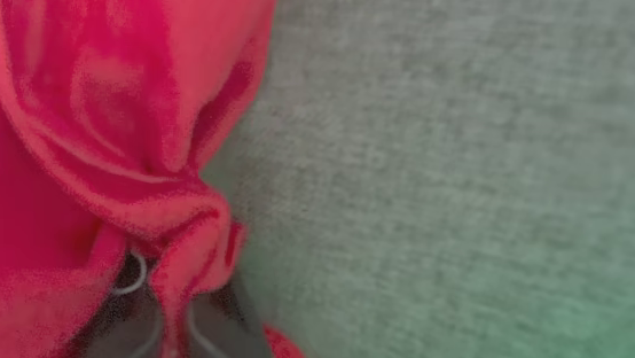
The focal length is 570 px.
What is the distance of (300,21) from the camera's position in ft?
0.288

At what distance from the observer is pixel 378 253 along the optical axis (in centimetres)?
9.0

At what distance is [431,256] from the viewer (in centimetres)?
8.8

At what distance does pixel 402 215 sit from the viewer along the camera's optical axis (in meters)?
0.088

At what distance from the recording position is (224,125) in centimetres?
8.7

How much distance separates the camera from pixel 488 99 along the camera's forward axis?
83 millimetres

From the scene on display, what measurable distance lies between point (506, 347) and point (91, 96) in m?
0.068

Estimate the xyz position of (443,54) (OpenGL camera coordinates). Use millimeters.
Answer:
(16, 17, -84)

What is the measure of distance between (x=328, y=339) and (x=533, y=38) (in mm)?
52

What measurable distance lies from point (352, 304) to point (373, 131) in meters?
0.027

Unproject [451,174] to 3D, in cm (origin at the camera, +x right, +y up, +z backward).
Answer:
(1.8, 0.1, -8.6)

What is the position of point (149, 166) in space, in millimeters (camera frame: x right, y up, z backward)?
(-25, 2, -84)

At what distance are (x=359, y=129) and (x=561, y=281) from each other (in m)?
0.032

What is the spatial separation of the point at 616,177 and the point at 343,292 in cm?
3.8

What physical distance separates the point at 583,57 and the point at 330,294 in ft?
0.153

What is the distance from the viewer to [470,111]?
84 mm

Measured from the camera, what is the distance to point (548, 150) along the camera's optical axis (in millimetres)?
83

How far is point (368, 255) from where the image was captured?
0.297 feet
